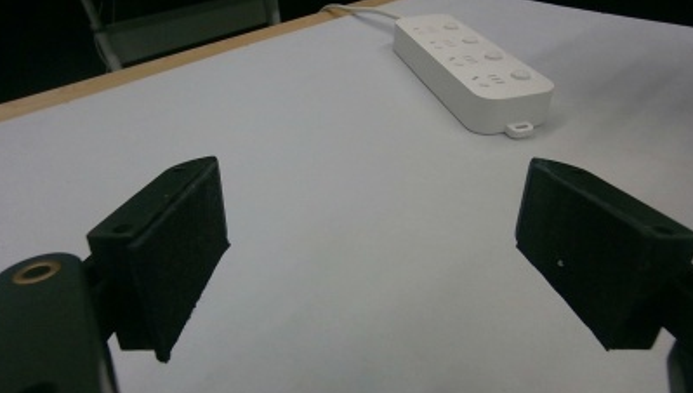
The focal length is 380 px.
Operator: camera to point (431, 386) distance pls
Answer in a sentence.
Robot: The distance from the camera to point (431, 386) is 15.6 cm.
Operator: Please determine whether point (488, 254) is closer to the camera than point (18, 211).
Robot: Yes
Operator: How far does point (79, 369) lie from the point of view of this shot? Answer in a sentence.
Robot: Point (79, 369) appears at a camera distance of 4.8 cm.
Operator: Tell me if point (21, 237) is nearer to the camera than 10 cm.
Robot: No
Operator: Distance of point (600, 364) from camera < 7 cm?
Robot: No
